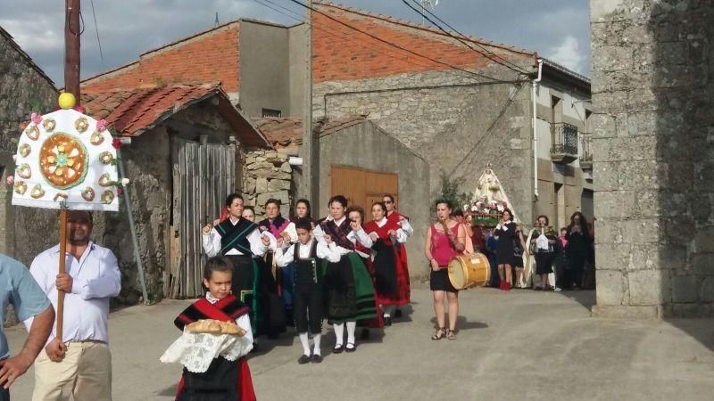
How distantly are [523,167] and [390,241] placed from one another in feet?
47.5

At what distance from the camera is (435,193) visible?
2706 centimetres

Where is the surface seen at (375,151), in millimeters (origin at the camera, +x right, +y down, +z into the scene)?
(414, -1101, 21266)

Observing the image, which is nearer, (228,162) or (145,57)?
(228,162)

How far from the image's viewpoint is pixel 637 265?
11.9 meters

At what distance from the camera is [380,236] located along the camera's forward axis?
40.1 feet

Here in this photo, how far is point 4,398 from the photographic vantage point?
408cm

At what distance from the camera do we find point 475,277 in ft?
34.4

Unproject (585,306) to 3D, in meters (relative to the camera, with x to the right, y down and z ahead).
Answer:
(3.33, 1.55, 13.68)

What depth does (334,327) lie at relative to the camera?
415 inches

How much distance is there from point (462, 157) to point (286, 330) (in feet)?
50.9

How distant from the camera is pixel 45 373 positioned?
17.9ft

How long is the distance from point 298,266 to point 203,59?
61.4 ft

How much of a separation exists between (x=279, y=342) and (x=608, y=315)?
4.20 metres

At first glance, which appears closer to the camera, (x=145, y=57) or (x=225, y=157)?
(x=225, y=157)

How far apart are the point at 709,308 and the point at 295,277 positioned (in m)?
5.40

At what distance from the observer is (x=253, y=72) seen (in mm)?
27344

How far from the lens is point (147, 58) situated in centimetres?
2916

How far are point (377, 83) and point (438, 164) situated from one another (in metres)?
3.03

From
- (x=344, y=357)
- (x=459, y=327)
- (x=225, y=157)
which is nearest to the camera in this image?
(x=344, y=357)

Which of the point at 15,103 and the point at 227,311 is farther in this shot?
the point at 15,103

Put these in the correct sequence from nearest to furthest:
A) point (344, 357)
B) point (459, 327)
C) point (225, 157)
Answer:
point (344, 357), point (459, 327), point (225, 157)

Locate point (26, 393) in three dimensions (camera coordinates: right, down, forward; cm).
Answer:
(-301, 176, 854)
